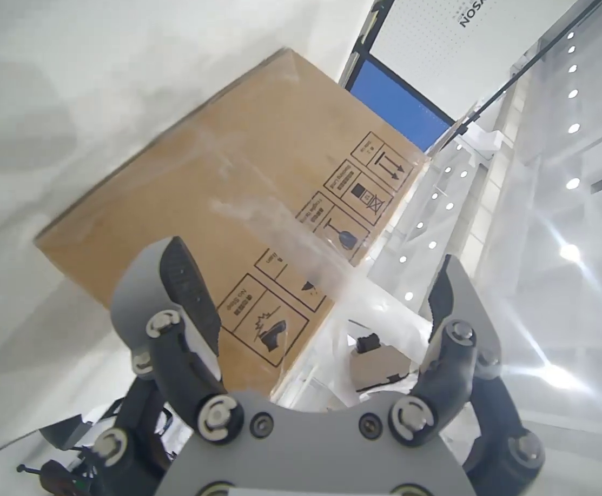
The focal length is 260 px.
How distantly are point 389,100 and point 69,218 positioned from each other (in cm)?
266.2

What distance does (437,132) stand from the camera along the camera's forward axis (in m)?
2.202

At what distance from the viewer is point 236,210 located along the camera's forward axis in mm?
167

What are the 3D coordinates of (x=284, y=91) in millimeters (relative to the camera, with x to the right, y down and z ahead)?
(-13, -124, 200)

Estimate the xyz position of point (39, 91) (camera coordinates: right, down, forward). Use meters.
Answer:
(-0.105, -0.063, 0.100)

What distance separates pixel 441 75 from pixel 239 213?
95.41 inches

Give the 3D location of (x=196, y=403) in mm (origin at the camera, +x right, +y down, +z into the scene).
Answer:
(-27, 41, 68)

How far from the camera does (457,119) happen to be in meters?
2.028

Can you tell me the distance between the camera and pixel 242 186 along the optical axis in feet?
0.564

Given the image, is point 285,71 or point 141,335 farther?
point 285,71

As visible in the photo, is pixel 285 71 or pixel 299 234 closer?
pixel 299 234

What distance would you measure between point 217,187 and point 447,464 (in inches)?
6.63

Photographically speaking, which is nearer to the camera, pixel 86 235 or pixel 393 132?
pixel 86 235

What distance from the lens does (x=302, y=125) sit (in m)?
0.195

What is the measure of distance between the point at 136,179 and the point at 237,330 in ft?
0.364

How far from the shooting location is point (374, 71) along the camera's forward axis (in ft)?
7.027

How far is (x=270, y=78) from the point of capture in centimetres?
20.1

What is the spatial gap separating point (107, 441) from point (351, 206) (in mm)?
168

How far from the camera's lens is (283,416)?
0.063 metres

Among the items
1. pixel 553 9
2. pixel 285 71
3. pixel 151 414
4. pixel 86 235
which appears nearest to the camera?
pixel 151 414

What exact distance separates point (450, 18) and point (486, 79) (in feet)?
1.616

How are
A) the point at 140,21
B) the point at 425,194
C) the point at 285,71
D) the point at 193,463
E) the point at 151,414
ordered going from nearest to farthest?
1. the point at 193,463
2. the point at 151,414
3. the point at 140,21
4. the point at 285,71
5. the point at 425,194

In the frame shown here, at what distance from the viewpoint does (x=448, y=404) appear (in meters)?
0.063
